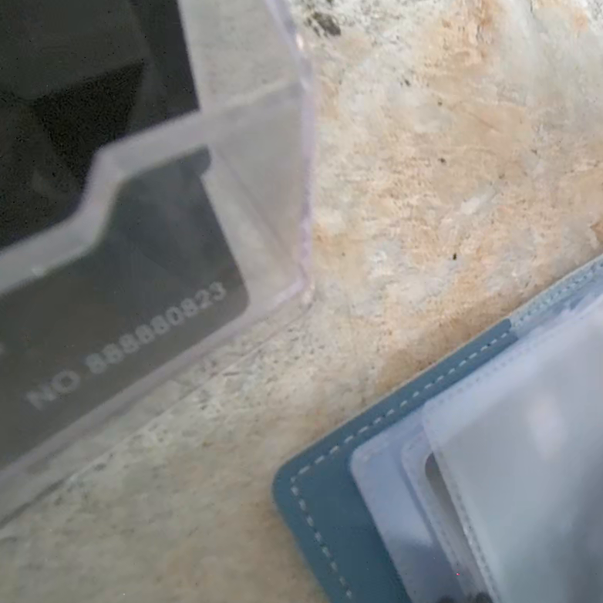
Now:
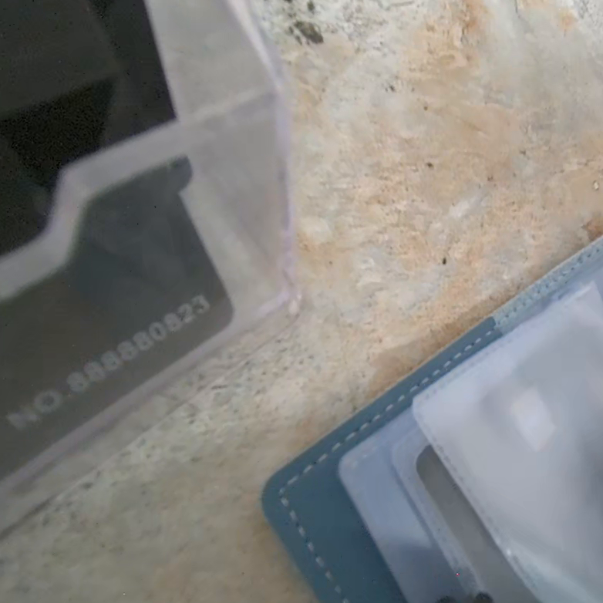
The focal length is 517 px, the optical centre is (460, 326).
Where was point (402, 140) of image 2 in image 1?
[416, 135]
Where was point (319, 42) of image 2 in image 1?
[336, 34]
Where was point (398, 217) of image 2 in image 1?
[410, 211]
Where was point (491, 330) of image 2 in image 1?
[506, 332]
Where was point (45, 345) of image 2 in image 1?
[66, 325]
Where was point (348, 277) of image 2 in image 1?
[360, 270]
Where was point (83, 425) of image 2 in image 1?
[99, 406]
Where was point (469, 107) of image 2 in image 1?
[483, 104]
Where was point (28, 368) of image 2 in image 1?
[49, 348]
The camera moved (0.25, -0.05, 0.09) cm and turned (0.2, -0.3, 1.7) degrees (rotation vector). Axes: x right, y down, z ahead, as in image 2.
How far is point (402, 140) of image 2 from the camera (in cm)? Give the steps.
In image 1: (416, 135)
Lens distortion: small, but non-square pixels can throw off triangulation
Depth by eye ≈ 11.7 cm
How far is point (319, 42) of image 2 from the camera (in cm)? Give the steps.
In image 1: (336, 34)
Lens distortion: small, but non-square pixels can throw off triangulation
Depth by eye ≈ 11.1 cm
